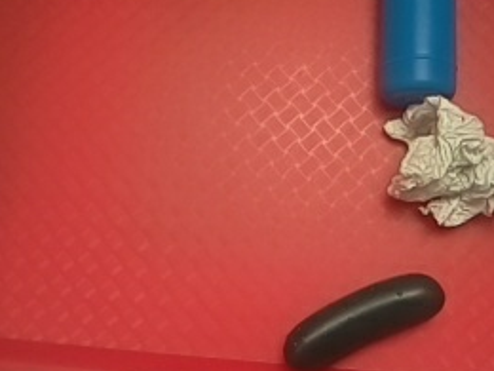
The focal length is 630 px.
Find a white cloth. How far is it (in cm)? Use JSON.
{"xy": [456, 168], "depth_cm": 28.1}
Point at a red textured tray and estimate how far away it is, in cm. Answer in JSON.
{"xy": [118, 86], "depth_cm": 30.5}
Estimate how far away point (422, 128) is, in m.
0.289
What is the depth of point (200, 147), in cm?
30.2
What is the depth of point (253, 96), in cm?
30.4
